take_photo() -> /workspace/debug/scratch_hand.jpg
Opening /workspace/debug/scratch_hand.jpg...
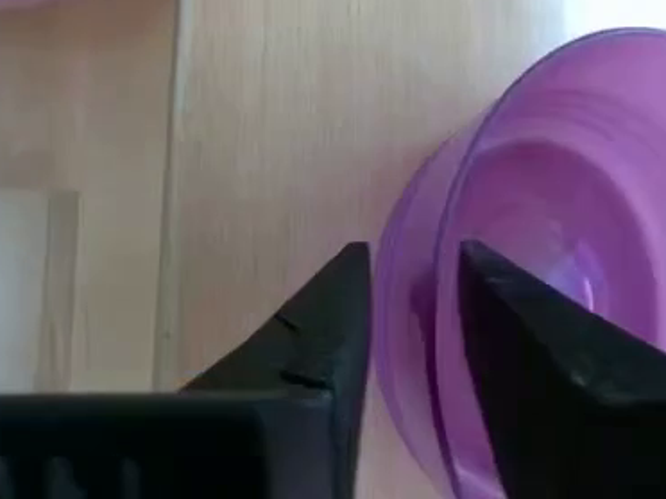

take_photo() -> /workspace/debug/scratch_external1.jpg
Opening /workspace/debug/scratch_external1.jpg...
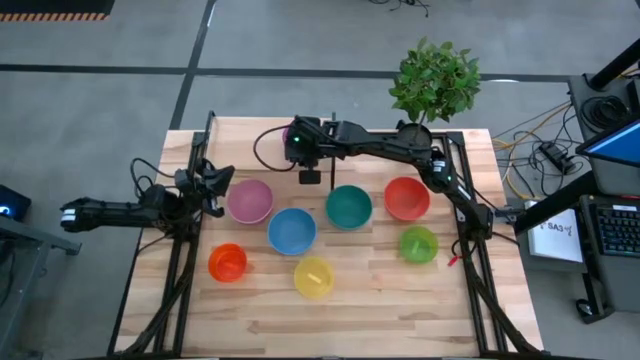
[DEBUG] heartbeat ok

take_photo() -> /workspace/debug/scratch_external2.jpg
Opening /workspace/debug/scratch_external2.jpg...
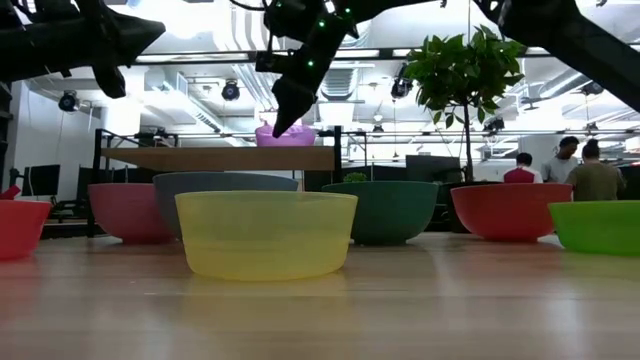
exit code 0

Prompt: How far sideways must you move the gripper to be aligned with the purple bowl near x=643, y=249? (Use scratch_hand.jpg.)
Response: Right: 5.7cm.

